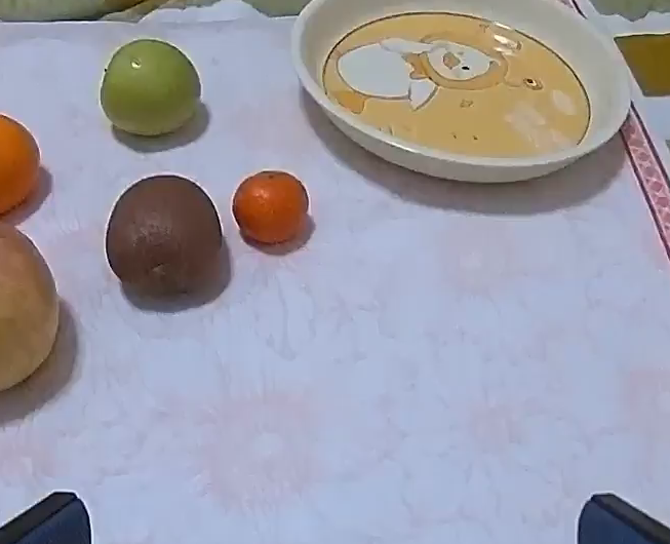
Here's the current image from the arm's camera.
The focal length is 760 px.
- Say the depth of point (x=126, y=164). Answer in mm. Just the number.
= 412
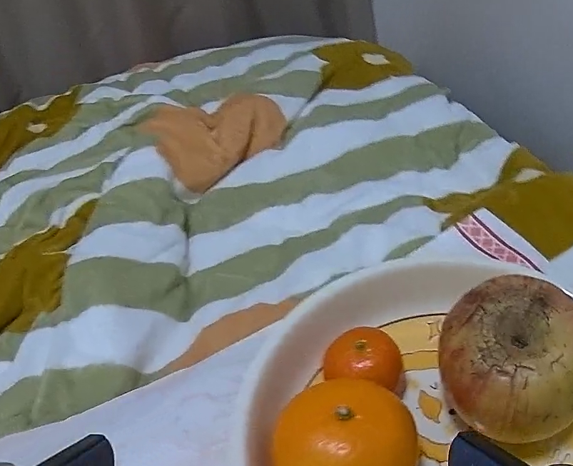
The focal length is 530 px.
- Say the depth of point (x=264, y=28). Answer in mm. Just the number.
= 1352
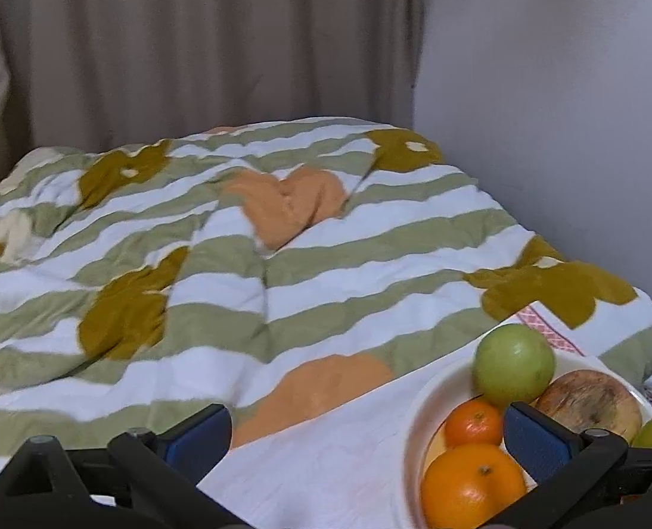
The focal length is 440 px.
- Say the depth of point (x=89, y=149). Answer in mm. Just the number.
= 1112
